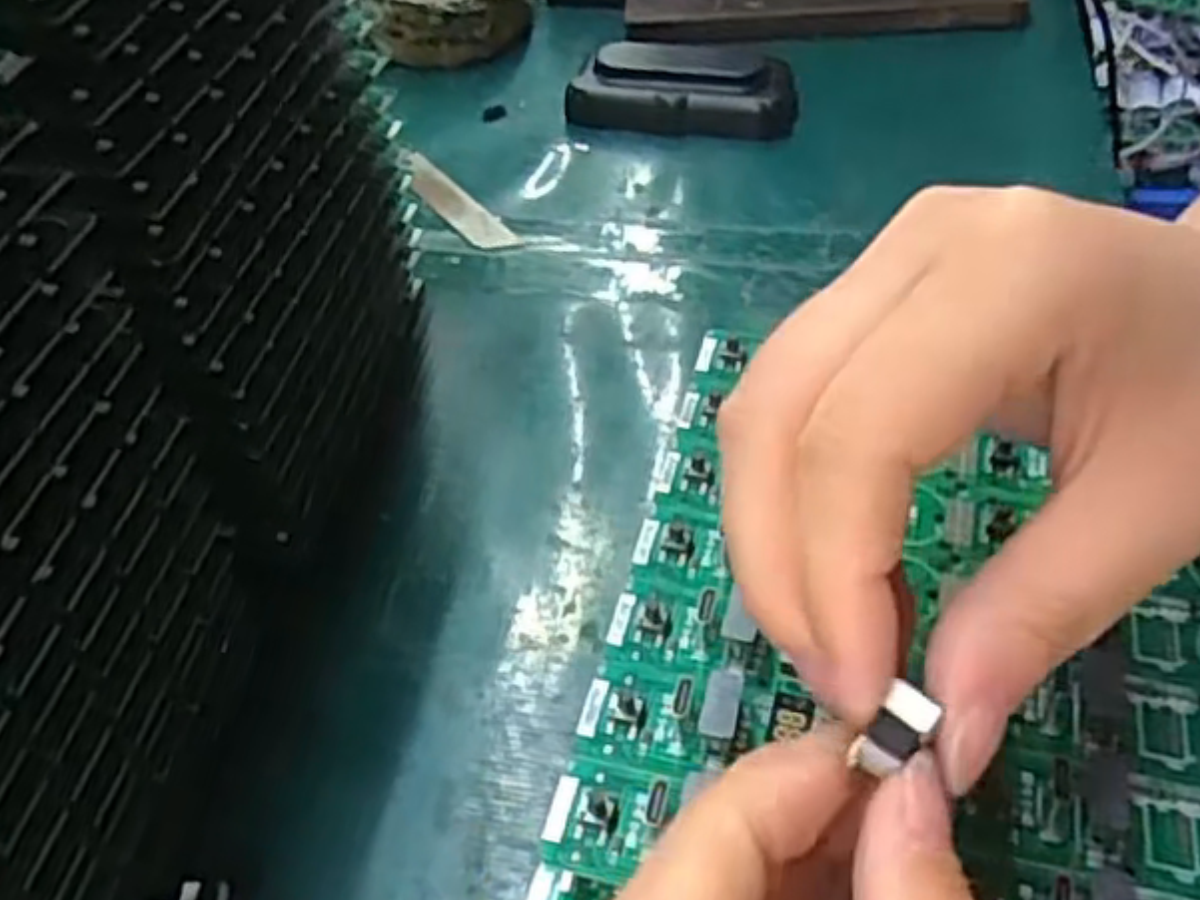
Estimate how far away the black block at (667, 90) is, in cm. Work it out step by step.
Opposite edges: (566, 86), (797, 96)
Actual size: about 11.3 cm
Apparent size = sqrt((797 - 566)^2 + (96 - 86)^2) = 231 px
Focal length: about 1200 px
Distance = focal length * actual size / apparent size = 1200 * 11.3 / 231 = 58.7 cm
